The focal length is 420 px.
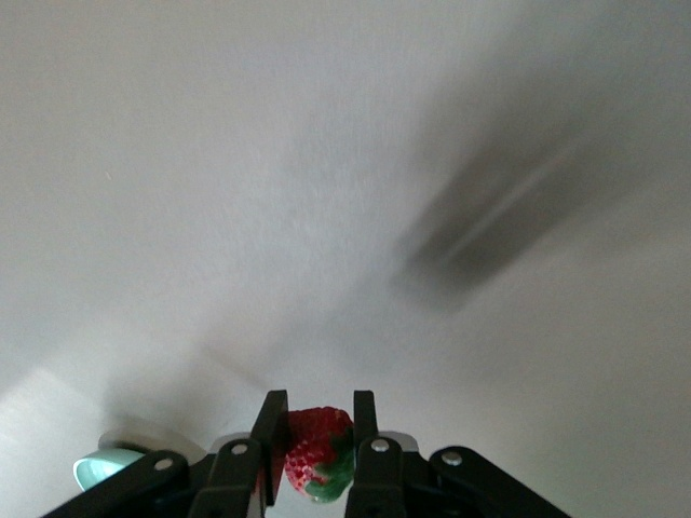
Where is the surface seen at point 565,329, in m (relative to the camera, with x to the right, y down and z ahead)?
(0.104, 0.033, 0.199)

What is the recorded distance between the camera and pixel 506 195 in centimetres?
17.4

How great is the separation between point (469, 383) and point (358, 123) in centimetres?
15.4

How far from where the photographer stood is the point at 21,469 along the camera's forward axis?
598 millimetres

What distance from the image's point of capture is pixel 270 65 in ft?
0.581

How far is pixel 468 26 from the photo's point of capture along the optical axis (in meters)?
0.148

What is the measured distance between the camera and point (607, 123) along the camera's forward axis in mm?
150

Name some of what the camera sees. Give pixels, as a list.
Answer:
- plate [98, 472]

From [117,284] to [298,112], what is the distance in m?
0.193

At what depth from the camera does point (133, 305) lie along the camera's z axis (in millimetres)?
297

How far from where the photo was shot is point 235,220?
226 millimetres

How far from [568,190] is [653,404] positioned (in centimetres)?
12.4

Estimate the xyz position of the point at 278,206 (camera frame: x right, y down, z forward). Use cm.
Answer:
(-3.6, -2.7, 21.2)

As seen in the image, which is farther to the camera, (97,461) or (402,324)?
(97,461)

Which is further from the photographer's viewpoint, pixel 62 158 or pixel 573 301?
pixel 62 158

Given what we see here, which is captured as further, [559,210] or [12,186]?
[12,186]

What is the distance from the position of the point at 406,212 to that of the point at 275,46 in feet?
0.295

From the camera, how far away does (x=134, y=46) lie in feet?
0.625
